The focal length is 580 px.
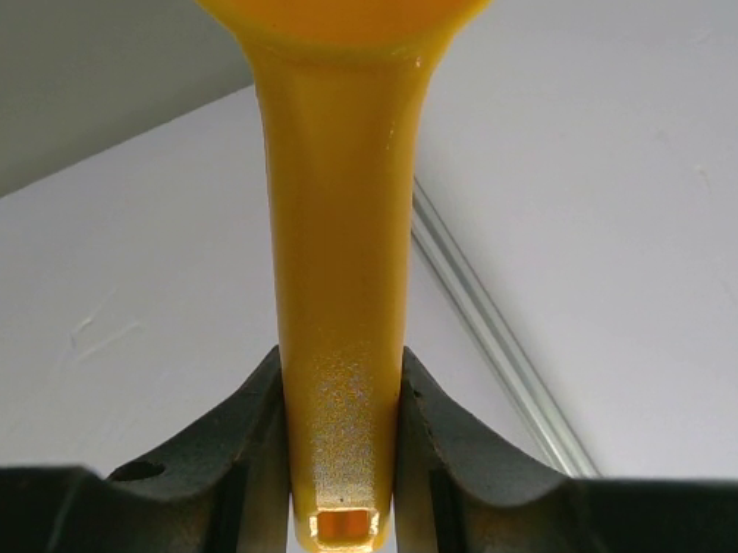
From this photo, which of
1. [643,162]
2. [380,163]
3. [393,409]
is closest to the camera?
[380,163]

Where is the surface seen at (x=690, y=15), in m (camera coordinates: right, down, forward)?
(0.167, -0.136, 0.298)

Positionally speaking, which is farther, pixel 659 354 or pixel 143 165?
pixel 143 165

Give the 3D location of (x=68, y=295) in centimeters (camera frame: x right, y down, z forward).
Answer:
(-26.0, 1.6, 48.9)

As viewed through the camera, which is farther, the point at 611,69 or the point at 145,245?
the point at 145,245

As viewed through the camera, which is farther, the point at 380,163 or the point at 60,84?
the point at 60,84

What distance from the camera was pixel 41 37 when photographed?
303 mm

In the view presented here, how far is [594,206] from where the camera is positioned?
42.1 cm

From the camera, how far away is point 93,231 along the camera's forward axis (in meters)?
0.502

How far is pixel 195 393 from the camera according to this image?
0.512 metres

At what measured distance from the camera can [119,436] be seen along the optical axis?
19.13 inches

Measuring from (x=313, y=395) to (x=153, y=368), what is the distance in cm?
44.0

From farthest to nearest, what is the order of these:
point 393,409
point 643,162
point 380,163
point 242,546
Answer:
point 643,162, point 393,409, point 380,163, point 242,546

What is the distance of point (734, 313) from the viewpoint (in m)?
0.372

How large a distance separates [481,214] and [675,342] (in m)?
0.199

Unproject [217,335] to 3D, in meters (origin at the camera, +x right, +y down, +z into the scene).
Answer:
(-0.139, 0.054, 0.526)

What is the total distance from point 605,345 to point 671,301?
0.096 metres

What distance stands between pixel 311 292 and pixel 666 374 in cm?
43.6

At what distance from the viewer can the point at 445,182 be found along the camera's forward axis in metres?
0.565

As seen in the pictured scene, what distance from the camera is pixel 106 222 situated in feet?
1.664

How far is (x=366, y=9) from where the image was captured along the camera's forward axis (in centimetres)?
7.6

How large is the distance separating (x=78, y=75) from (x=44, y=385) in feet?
0.861
